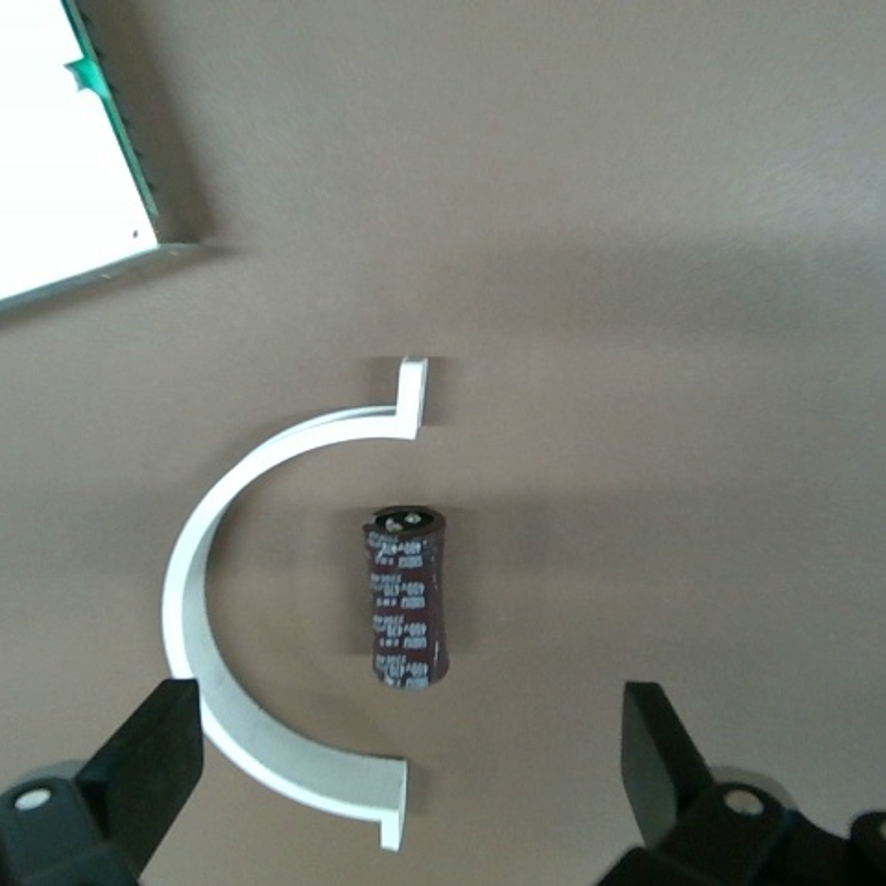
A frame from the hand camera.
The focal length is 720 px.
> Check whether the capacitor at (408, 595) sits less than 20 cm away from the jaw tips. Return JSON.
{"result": true}
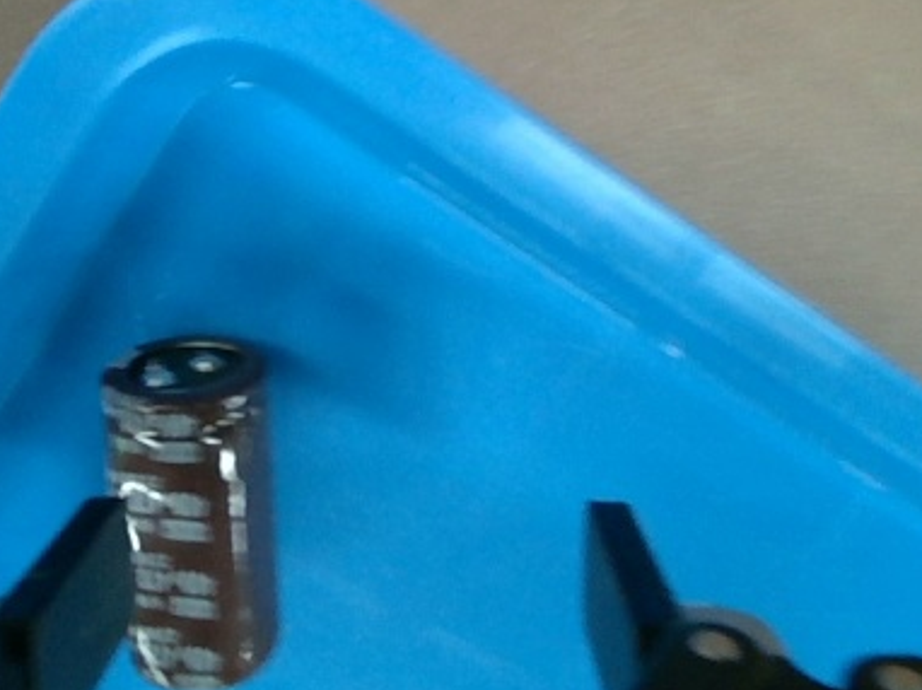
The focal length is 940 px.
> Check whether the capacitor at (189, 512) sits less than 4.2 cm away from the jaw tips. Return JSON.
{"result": true}
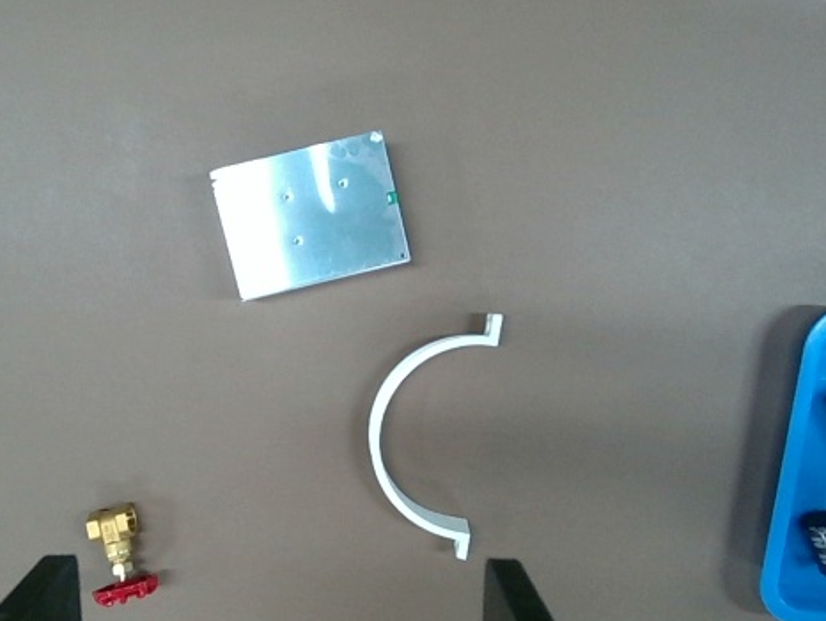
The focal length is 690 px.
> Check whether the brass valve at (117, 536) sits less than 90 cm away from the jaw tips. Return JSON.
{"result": true}
